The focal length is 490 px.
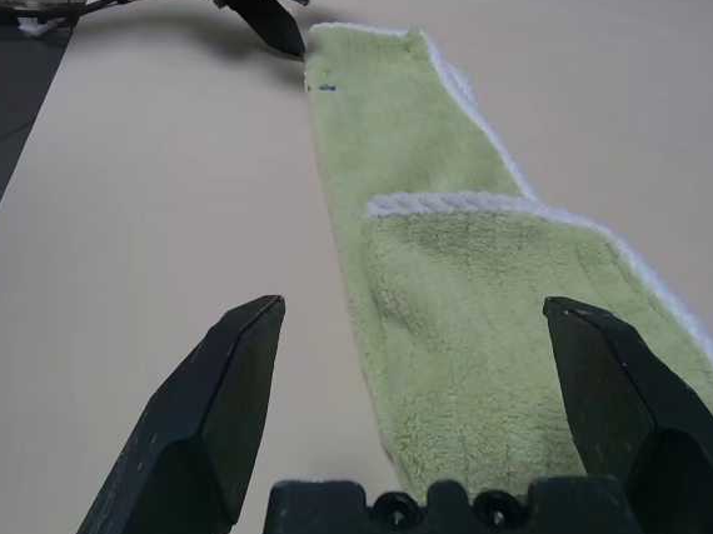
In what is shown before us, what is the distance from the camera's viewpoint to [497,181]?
0.910ft

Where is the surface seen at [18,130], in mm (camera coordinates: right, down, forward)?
(-196, -79, 283)

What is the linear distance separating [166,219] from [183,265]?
34mm

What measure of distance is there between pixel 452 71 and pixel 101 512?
37.7cm

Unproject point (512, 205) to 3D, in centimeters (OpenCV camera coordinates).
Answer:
(7.3, -2.9, 22.9)

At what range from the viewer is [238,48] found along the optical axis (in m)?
0.381

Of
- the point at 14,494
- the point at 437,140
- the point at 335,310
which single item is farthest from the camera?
the point at 437,140

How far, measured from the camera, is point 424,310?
0.651 ft

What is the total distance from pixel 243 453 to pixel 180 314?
4.83 inches

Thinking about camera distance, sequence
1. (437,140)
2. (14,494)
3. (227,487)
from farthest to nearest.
(437,140), (14,494), (227,487)

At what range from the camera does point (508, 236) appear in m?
0.222

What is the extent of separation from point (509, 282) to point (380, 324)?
60 mm

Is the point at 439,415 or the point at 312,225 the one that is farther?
the point at 312,225

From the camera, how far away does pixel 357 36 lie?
0.378 m

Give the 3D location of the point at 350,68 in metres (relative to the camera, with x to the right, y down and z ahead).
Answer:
(-0.004, -0.142, 0.351)

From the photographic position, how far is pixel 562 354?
110 mm

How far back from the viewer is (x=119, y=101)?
1.024 feet

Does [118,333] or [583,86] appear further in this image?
[583,86]

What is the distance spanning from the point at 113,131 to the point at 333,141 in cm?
13.0

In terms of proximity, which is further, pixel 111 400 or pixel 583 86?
pixel 583 86

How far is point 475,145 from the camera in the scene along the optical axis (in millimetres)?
300

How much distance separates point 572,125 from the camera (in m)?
0.348

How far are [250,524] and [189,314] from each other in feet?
0.289
